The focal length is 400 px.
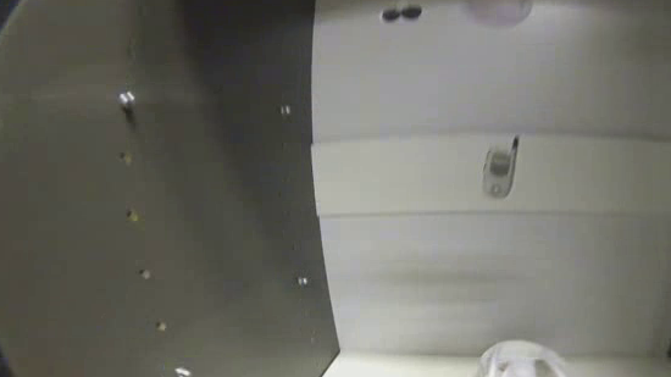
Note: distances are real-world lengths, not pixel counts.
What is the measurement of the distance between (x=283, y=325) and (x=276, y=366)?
0.123 feet

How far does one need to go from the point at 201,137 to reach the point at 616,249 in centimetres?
32.9

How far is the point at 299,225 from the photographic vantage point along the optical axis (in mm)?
338

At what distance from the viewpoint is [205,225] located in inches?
9.02

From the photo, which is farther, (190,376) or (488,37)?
(488,37)

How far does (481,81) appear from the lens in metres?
0.306

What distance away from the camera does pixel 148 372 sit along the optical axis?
16.4 centimetres

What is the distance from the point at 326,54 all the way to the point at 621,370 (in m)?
0.429

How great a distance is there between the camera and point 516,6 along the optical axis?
0.289 m

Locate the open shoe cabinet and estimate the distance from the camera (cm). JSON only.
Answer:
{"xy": [506, 258], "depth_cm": 31.1}

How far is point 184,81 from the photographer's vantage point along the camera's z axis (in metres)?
0.213

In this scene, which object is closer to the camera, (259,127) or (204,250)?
(204,250)

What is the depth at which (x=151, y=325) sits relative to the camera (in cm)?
17.6

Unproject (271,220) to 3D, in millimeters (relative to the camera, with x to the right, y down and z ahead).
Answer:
(-48, 25, 299)

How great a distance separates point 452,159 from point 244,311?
208 mm

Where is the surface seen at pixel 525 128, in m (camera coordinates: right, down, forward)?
(0.146, -0.062, 0.296)

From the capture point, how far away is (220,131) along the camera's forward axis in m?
0.247

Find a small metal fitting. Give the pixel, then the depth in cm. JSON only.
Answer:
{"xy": [503, 168], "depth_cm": 30.5}
